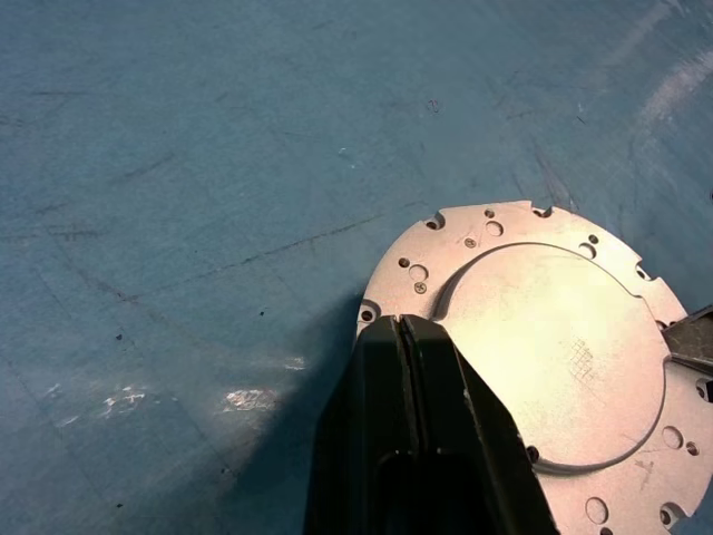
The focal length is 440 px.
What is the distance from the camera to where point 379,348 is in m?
0.080

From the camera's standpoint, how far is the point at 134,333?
12.6 centimetres

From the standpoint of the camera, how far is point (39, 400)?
111 mm

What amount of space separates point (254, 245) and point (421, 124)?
0.110 m

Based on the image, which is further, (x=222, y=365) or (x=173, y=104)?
(x=173, y=104)

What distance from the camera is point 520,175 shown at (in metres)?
0.220

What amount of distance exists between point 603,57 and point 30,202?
1.179ft

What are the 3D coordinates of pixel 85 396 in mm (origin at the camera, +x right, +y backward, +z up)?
(-73, -115, -33)

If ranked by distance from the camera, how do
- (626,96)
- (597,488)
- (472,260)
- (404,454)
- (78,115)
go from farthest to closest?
(626,96) → (78,115) → (472,260) → (597,488) → (404,454)

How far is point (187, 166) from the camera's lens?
0.158 metres

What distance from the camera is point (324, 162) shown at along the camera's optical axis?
18.2 cm

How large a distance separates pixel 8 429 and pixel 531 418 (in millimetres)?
126

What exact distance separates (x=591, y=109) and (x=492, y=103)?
80 mm

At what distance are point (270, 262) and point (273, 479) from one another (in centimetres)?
6.9

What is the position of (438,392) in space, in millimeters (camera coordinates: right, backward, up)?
(13, -69, -19)

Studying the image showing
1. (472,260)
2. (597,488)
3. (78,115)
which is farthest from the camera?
(78,115)

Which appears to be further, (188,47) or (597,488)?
(188,47)

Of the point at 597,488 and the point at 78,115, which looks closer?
the point at 597,488

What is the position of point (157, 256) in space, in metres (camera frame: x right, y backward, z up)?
(-0.064, -0.139, 0.005)

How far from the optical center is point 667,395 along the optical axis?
0.357ft

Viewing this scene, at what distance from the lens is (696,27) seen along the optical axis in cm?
40.6

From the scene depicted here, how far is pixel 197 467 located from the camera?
0.116 meters

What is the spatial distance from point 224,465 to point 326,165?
118mm
